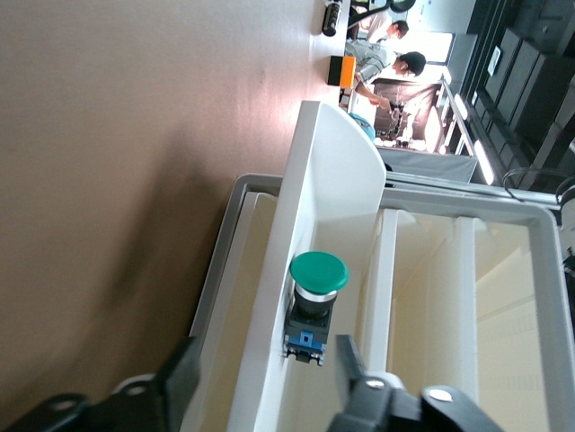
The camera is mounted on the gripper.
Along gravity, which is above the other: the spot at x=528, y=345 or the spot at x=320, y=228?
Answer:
spot at x=528, y=345
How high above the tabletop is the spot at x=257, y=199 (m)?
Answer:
0.026
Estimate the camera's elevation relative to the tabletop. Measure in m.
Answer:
0.117
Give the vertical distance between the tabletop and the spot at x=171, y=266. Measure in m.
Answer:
0.000
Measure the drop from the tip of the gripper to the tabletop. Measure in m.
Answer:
0.089
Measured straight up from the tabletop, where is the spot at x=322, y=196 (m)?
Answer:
0.093
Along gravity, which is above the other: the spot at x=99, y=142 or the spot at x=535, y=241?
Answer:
spot at x=535, y=241
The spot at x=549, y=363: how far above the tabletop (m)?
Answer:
0.285
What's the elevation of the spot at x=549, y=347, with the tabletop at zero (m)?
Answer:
0.286
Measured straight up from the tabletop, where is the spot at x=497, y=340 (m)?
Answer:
0.283
